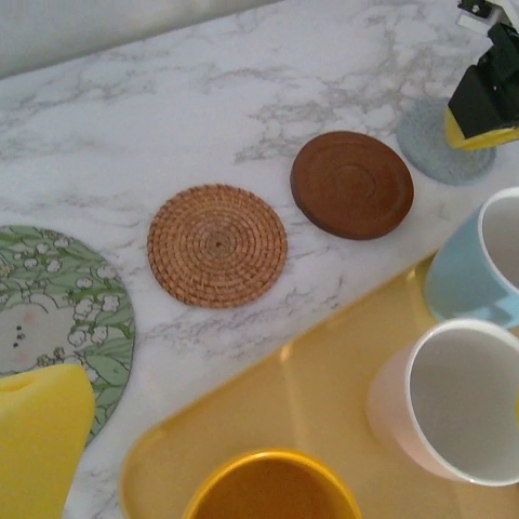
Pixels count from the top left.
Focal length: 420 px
Question: Hey, can you tell whether the gripper is left or right of the rattan coaster at (216, 245) in this picture?
Answer: right

Question: what side of the pale pink cup at (463, 400) is the gripper on, horizontally speaking, in this image?
Answer: left

Question: To reach the blue cup at (518, 260) in this image, which way should the pale pink cup at (463, 400) go vertically?
Answer: up

Question: Horizontally in the photo, is the path from the rattan coaster at (216, 245) to the brown wooden coaster at (353, 184) to the right or to the left?
Answer: right

